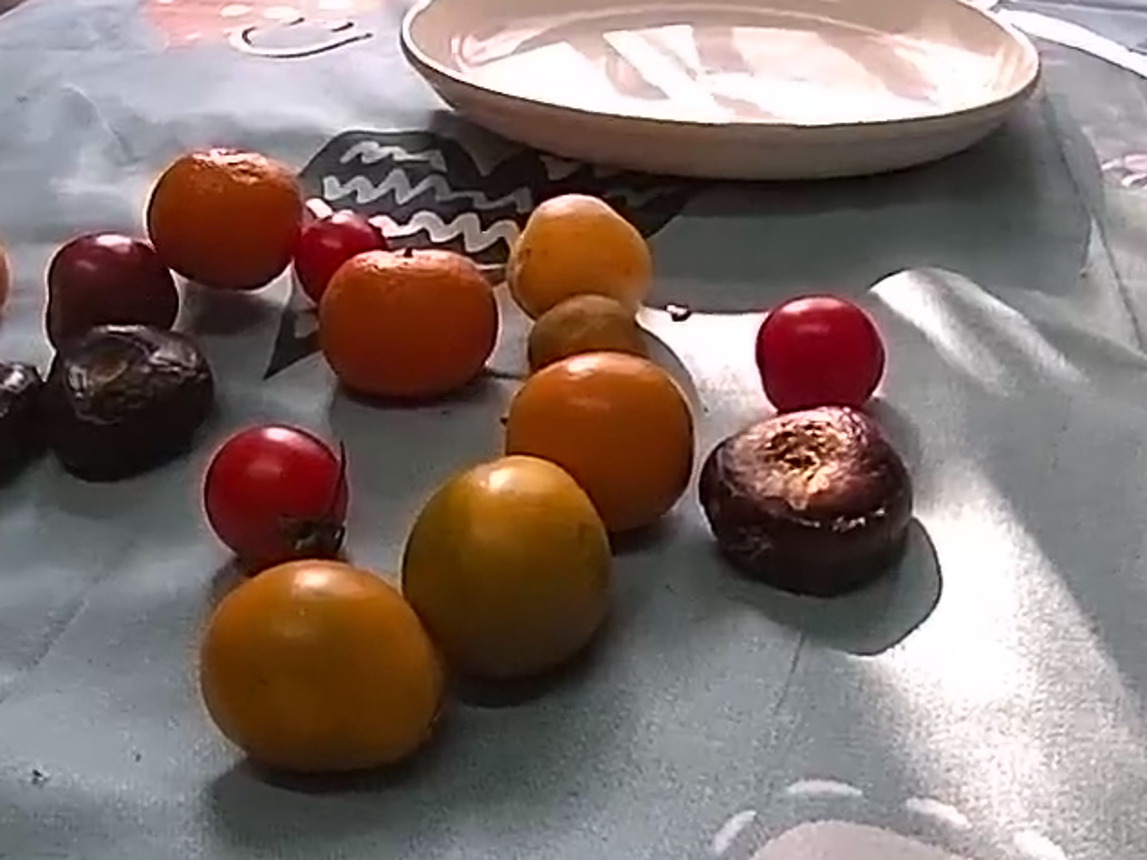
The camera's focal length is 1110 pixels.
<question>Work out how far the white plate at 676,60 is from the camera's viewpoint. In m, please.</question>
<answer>0.443 meters</answer>
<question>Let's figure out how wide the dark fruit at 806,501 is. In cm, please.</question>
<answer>4.1 centimeters</answer>
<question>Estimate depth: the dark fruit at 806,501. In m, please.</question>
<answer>0.211 meters</answer>
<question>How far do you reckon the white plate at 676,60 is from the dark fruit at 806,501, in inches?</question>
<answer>12.2 inches</answer>
